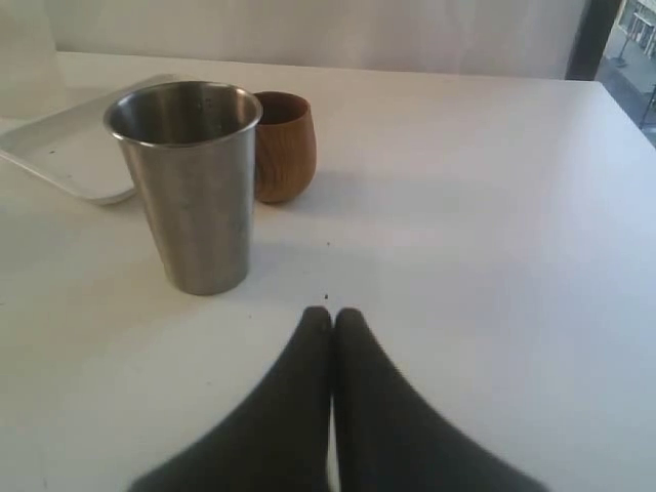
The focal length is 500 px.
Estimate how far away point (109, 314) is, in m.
0.329
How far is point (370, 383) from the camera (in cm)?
8.3
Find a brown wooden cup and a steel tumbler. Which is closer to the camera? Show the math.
Brown wooden cup: at (282, 147), depth ≈ 39.4 cm
Steel tumbler: at (192, 187), depth ≈ 27.5 cm
Compare the depths: 27.5 < 39.4
Closer: steel tumbler
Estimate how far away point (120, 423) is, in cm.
26.5
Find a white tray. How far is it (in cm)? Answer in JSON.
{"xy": [65, 149], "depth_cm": 50.5}
